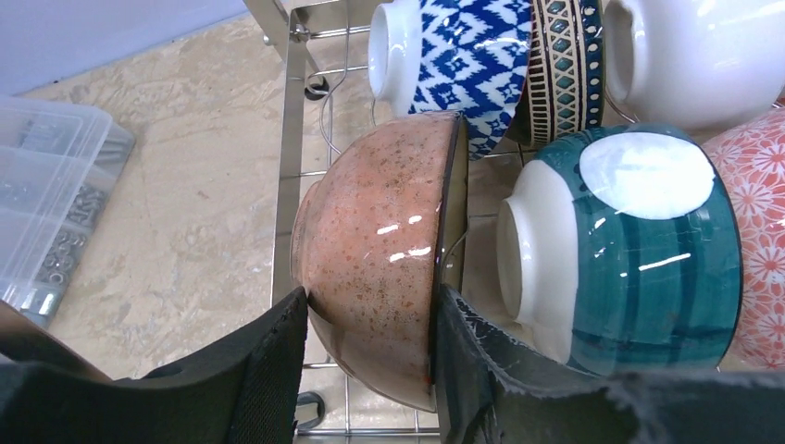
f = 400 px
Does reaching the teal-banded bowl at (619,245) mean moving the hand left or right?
Right
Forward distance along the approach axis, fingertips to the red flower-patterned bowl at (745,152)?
Approximately 3.8 cm
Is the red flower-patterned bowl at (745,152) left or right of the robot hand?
Right
